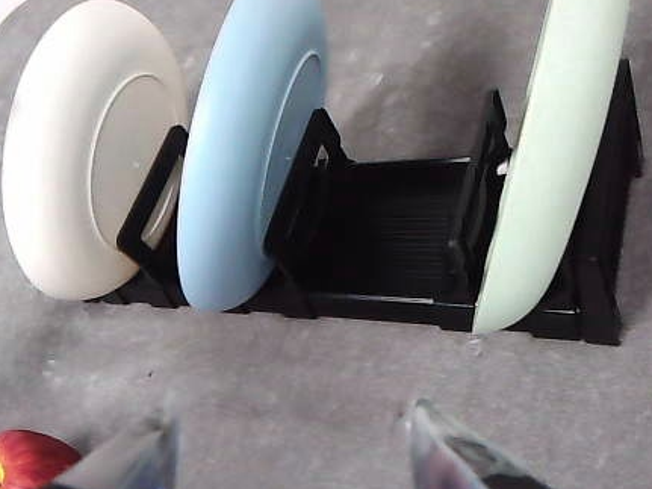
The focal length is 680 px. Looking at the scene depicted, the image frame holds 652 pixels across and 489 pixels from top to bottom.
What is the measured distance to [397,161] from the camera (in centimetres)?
45.8

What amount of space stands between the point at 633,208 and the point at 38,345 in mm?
443

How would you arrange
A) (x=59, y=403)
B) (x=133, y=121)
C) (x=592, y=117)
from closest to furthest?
(x=592, y=117), (x=133, y=121), (x=59, y=403)

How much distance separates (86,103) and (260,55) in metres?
0.14

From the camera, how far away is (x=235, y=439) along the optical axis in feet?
1.34

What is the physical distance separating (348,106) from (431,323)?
218 millimetres

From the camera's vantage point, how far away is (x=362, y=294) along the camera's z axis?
42.2 centimetres

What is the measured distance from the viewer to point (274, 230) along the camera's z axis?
0.39 meters

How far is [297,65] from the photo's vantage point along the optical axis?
1.149 ft

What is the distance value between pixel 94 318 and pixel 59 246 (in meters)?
0.14

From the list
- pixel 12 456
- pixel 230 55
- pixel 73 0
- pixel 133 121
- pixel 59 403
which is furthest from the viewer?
pixel 73 0

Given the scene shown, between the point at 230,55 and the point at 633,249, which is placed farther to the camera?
the point at 633,249

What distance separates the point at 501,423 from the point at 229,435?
16.5 centimetres

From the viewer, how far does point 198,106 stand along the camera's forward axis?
30.2cm

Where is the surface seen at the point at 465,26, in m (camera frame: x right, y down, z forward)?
(0.105, -0.164, 0.535)

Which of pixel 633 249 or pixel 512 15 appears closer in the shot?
pixel 633 249

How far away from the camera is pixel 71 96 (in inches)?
15.53

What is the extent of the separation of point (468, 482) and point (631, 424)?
0.852 ft

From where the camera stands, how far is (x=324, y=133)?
0.44 meters

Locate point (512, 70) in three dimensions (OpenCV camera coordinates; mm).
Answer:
(128, -120, 487)

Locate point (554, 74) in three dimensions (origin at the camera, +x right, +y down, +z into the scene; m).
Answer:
(0.074, -0.054, 0.229)

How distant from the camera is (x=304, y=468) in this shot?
1.242 ft

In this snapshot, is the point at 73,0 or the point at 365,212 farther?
the point at 73,0
